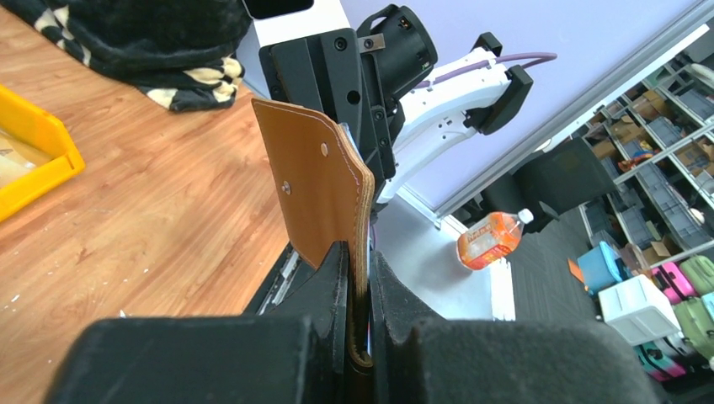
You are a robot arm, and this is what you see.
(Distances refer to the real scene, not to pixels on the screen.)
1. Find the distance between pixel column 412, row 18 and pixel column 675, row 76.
~656.5 cm
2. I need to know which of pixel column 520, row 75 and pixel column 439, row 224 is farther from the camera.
pixel column 439, row 224
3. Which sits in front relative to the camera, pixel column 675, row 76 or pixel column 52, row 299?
pixel column 52, row 299
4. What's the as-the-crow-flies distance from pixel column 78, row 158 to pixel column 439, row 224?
~77.4 cm
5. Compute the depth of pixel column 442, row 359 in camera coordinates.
~3.3 cm
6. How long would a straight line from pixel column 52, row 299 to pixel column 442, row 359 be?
~51.8 cm
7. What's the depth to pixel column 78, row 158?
~46.5 cm
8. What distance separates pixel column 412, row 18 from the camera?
~29.0 cm
